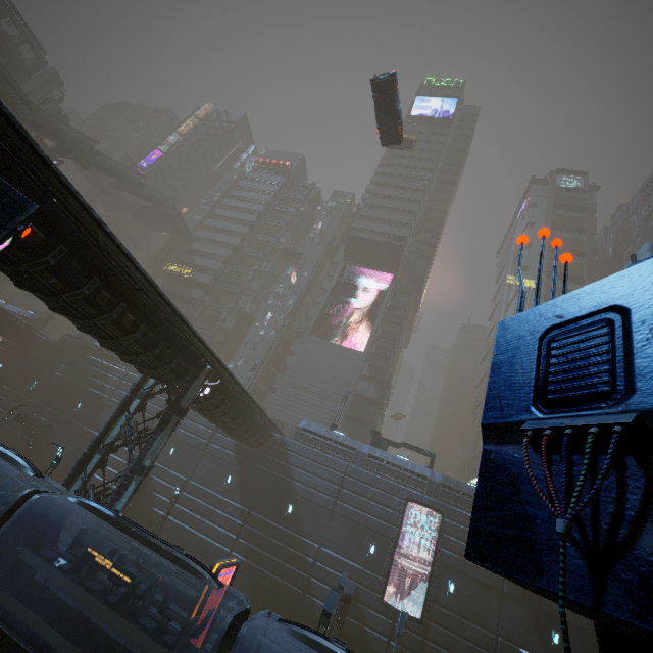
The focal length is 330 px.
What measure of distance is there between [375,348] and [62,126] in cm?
4673

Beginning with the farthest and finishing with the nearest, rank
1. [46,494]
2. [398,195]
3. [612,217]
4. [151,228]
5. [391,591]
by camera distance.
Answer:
[612,217], [151,228], [398,195], [391,591], [46,494]

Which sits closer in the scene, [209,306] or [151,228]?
[209,306]

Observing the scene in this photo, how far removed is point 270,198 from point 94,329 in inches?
2193

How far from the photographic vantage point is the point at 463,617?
69.1 feet

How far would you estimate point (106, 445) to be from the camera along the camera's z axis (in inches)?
611

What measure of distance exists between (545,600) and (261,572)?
1865cm

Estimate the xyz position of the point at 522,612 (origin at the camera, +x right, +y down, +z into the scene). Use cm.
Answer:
(1246, 1816, 2072)

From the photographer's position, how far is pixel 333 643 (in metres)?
8.85

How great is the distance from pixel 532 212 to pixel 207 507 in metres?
75.1

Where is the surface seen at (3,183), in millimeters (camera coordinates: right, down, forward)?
(-2907, -1291, 2939)

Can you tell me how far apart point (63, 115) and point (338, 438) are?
170ft

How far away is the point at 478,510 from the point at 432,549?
2680 centimetres

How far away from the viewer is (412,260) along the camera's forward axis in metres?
55.7

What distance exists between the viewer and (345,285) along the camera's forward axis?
63.7m

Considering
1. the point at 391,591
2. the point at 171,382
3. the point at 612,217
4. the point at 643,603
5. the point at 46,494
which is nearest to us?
the point at 643,603

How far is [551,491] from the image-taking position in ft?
3.67

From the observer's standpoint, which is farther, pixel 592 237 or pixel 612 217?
pixel 612 217

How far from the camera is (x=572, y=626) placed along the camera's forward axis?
792 inches

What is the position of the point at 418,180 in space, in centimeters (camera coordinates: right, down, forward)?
(1637, -2595, 5788)

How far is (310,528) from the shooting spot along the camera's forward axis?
24453 mm

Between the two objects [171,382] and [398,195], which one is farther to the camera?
[398,195]

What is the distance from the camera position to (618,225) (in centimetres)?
6944
